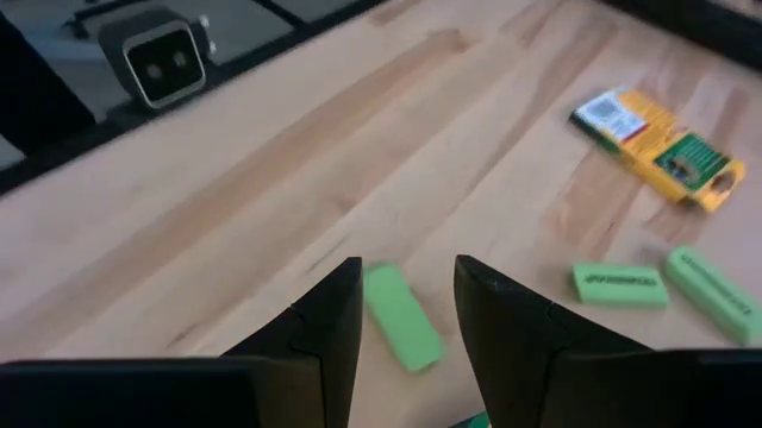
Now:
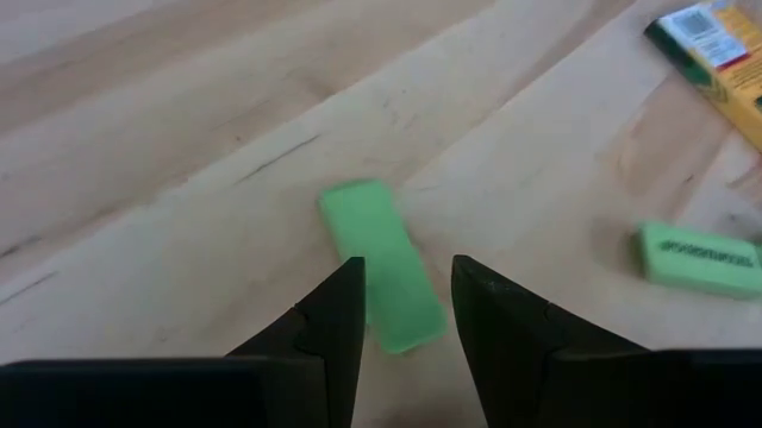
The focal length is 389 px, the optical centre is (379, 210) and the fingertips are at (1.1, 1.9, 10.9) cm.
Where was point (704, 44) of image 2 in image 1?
[611, 123]
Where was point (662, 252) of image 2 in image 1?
[587, 284]
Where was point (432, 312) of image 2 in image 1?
[434, 343]
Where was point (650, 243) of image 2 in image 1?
[578, 278]
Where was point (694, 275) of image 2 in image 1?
[612, 297]
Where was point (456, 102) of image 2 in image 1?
[436, 198]
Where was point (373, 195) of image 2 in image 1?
[388, 273]
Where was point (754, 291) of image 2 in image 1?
[658, 303]
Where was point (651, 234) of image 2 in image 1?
[578, 272]
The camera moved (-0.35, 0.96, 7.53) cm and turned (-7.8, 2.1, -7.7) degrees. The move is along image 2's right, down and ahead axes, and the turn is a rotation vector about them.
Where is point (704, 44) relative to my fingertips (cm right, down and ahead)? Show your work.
In image 1: (611, 123)
Lens distortion: small
Without the rotation = (611, 123) rotated by (7.8, -2.1, 7.7) degrees = (613, 100)
Shift in x = 613 - 704 = -91 px
Pixels from centre = 613 - 379 = 234 px
Depth = (focal length * move right - pixels from centre * move ahead) / shift = (389 * (-0.35) - 234 * 7.53) / (-91) = (-136.15 - 1762.02) / (-91) = -1898.17 / (-91) = 20.9 cm
Right of the camera ~ 17.7 cm
Down from the camera ~ -9.1 cm
Offset = (right, down, depth) - fingertips = (17.7, -9.1, 20.9) - (1.1, 1.9, 10.9) = (16.6, -11.0, 10.0) cm
Would closing now pinch that exact spot? no
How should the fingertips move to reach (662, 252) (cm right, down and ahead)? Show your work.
In image 1: (587, 284)
Lens distortion: small
Without the rotation = (587, 284) rotated by (7.8, -2.1, 7.7) degrees = (557, 255)
Shift in x = 557 - 662 = -105 px
Pixels from centre = 557 - 379 = 178 px
Depth = (focal length * move right - pixels from centre * move ahead) / shift = (389 * (-0.35) - 178 * 7.53) / (-105) = (-136.15 - 1340.34) / (-105) = -1476.49 / (-105) = 14.1 cm
Right of the camera = (x - centre x) * depth / focal length = (662 - 379) * 14.1 / 389 = 10.3 cm
Down from the camera = (y - centre y) * depth / focal length = (252 - 210) * 14.1 / 389 = 1.5 cm
Offset = (right, down, depth) - fingertips = (10.3, 1.5, 14.1) - (1.1, 1.9, 10.9) = (9.2, -0.4, 3.2) cm
Would closing now pinch that exact spot? no
